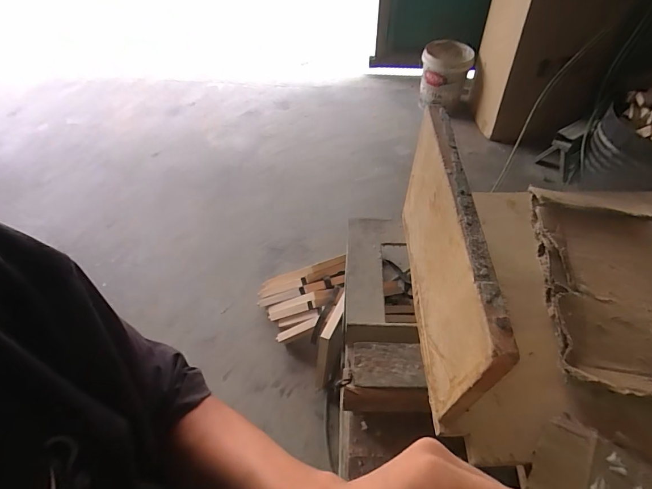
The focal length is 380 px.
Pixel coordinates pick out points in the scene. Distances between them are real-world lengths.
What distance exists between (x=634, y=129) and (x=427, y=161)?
2.323m

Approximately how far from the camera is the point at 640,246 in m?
0.527

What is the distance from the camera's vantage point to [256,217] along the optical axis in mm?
2030

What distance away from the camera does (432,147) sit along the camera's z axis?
43.1 cm

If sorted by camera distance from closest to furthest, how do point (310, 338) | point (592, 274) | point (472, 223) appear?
point (472, 223) → point (592, 274) → point (310, 338)

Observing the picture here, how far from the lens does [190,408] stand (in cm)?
32.4

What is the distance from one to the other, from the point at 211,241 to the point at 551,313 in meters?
1.807

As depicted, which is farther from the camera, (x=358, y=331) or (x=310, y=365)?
(x=310, y=365)

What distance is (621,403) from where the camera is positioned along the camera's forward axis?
41.7 cm

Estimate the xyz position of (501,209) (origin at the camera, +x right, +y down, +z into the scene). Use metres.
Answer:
(0.292, -0.058, 0.613)

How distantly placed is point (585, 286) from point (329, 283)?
1064mm

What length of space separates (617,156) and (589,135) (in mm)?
215

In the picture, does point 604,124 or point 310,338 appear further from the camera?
point 604,124

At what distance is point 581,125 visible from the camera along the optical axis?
7.546 feet

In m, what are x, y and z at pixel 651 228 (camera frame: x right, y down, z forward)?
(0.494, -0.024, 0.545)

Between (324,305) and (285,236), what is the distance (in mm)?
679

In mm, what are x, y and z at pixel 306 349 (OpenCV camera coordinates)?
(-73, 392, 1417)

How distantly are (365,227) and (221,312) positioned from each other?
104.6 centimetres

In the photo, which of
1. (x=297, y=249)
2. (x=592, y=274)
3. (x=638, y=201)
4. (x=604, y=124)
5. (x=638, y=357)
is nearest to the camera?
(x=638, y=357)

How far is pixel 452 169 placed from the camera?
0.381m

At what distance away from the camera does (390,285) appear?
1698 millimetres

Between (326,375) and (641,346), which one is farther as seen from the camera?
(326,375)

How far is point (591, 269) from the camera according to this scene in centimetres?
51.3
